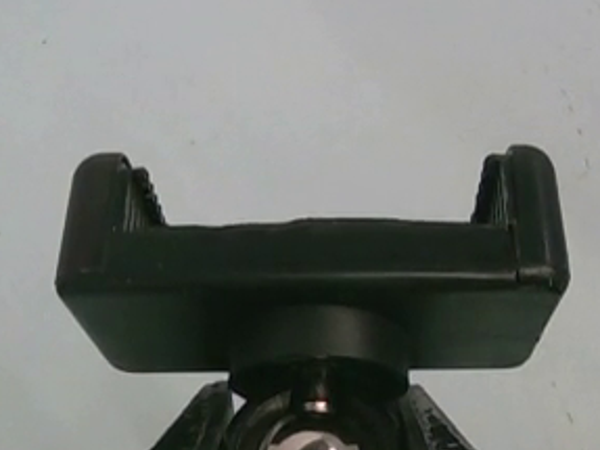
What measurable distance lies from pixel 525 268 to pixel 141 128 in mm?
320

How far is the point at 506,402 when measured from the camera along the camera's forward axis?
303mm

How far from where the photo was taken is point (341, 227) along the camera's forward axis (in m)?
0.11

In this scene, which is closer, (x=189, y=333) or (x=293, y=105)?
(x=189, y=333)

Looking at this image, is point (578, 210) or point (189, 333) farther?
point (578, 210)

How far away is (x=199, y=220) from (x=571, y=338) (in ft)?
0.55

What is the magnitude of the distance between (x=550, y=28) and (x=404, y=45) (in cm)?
7.7

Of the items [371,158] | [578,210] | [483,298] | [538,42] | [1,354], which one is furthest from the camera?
[538,42]

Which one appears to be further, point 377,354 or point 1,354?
point 1,354

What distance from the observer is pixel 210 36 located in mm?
440

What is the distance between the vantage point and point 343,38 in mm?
432

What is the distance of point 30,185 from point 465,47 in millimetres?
225

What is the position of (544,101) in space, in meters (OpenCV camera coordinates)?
(0.119, -0.059, 0.396)

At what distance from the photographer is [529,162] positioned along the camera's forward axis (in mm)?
113

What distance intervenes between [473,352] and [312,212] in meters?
0.24

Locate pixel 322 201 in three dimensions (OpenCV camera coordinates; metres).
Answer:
(0.011, -0.010, 0.368)

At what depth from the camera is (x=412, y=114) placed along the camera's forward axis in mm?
397

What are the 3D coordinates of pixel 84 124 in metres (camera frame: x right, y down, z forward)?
(-0.105, -0.048, 0.407)

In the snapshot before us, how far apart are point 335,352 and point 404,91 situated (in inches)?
12.24

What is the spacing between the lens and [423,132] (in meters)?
0.39

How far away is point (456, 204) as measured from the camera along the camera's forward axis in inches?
14.26

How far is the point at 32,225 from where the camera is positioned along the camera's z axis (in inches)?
14.61

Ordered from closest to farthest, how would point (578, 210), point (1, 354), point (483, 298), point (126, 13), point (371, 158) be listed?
point (483, 298) → point (1, 354) → point (578, 210) → point (371, 158) → point (126, 13)
